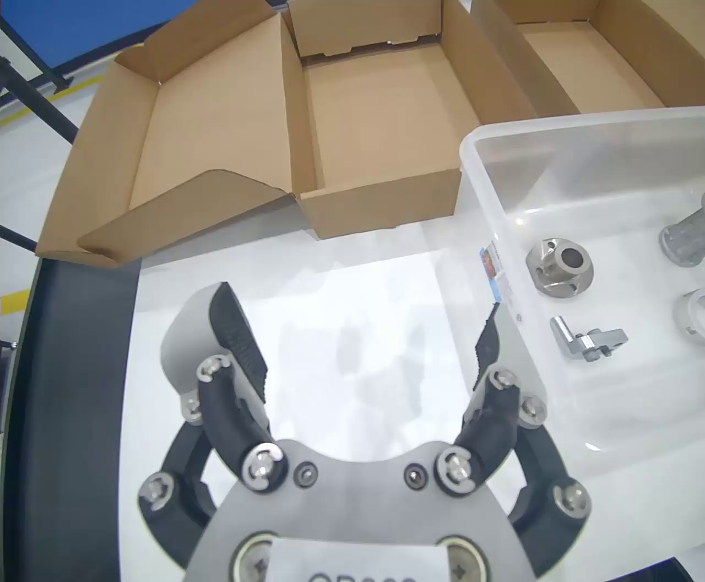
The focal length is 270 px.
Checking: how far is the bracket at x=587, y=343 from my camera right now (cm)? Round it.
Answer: About 19 cm.
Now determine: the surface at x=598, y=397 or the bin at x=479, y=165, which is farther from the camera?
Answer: Farther: the surface at x=598, y=397
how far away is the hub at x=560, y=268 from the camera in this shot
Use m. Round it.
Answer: Its depth is about 0.22 m.
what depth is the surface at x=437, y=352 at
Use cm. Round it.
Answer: Its depth is about 22 cm.
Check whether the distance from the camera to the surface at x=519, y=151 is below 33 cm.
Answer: Yes
